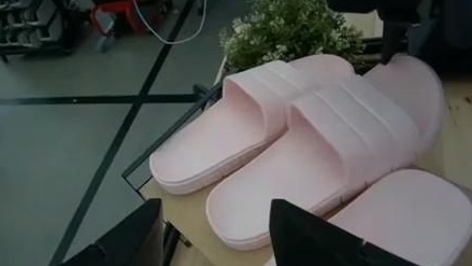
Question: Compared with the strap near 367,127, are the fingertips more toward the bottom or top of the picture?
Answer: Bottom

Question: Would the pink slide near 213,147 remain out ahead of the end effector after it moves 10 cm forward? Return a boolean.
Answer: True

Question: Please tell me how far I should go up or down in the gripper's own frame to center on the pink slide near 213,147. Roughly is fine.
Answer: Down 0.07 m

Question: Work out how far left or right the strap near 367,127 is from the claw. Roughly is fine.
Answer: Right 0.15 m

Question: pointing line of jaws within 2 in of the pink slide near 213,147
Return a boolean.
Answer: False

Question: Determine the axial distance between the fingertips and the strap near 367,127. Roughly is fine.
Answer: 0.20 m

